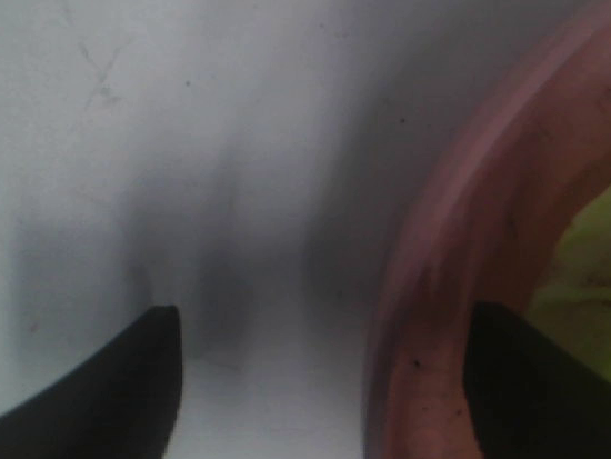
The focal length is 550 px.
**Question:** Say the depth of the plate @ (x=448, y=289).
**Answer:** around 130 millimeters

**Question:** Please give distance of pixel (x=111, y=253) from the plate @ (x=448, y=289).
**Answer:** around 77 millimeters

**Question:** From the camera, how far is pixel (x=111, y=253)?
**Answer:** around 124 millimeters

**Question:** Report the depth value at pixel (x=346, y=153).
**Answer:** around 125 millimeters

